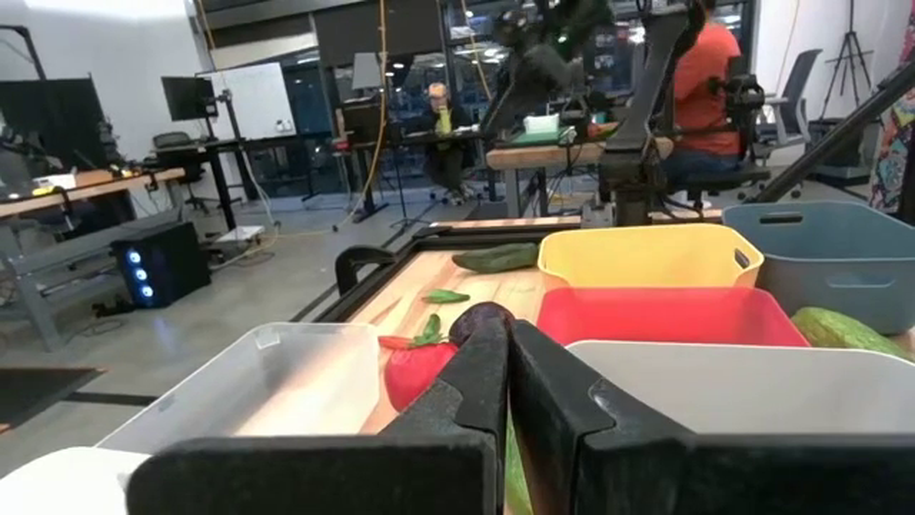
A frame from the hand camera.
After flipping this image so left swaps with right, is the white bin at 729,388 on the right or left? left
If the gripper moves right in the camera's view, relative to the red tomato at 415,365 is it heading away from it or toward it? away from it
Was the camera aimed too far right to have the white bin at 729,388 centred? no
